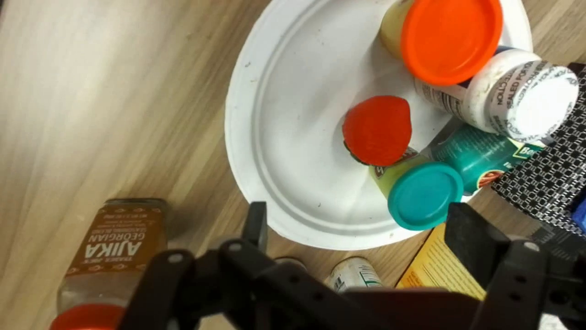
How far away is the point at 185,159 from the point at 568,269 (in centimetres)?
20.8

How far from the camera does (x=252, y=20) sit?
0.650 ft

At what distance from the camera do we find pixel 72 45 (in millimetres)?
186

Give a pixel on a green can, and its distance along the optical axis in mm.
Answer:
[481,153], 221 mm

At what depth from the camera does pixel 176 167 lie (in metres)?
0.233

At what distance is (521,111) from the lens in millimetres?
164

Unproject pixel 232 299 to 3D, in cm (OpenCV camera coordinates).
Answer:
(-2.1, 4.6, 11.6)

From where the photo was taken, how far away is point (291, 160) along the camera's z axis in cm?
24.4

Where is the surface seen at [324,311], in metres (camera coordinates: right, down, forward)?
(0.007, 0.034, 0.079)

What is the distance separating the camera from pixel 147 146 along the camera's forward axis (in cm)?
22.1

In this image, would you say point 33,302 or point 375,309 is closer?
point 375,309

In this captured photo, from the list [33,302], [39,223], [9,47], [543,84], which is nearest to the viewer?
[543,84]

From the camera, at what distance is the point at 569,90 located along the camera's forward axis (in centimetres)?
16.4

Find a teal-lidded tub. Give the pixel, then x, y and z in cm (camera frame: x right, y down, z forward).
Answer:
(425, 195), at (8.5, 1.8, 21.7)

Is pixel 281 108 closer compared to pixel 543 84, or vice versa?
pixel 543 84

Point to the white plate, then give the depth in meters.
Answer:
(302, 133), 0.236 meters

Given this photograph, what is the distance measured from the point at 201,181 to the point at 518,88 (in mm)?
197

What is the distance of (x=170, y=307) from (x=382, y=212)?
0.712ft

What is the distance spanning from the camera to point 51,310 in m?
0.268

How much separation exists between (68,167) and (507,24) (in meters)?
0.294
